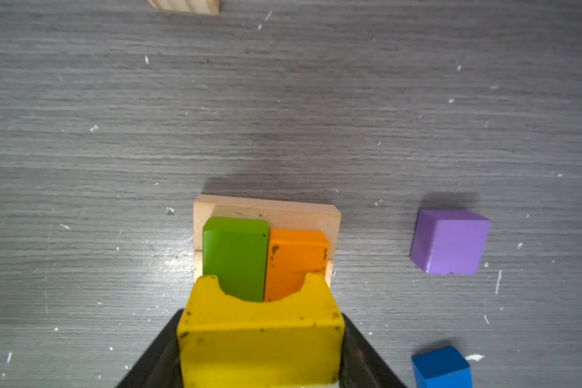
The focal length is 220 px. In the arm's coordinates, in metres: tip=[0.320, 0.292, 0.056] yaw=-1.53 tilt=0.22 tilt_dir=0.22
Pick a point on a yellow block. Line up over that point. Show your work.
Yellow block: at (260, 354)
Where the gripper would land: (267, 324)
Error right in the picture ≈ -0.001 m
Error up in the picture ≈ 0.007 m (measured parallel to the ground, though from here the point appears below the landing spot)
Picture right, in the arm's axes = (cos(yaw), sin(yaw)) = (cos(-1.53), sin(-1.53)) = (0.041, -0.999)
Picture up, in the arm's axes = (-sin(yaw), cos(yaw)) = (0.999, 0.041)
Move = error right * picture right + error up * picture up = -0.001 * (0.041, -0.999) + 0.007 * (0.999, 0.041) = (0.007, 0.001) m
Goal = tip + move = (0.320, 0.292) + (0.007, 0.001) = (0.327, 0.293) m
Length of the move = sqrt(0.007^2 + 0.001^2) = 0.007 m
Already lined up (within 0.02 m)? 0.007 < 0.02, so yes
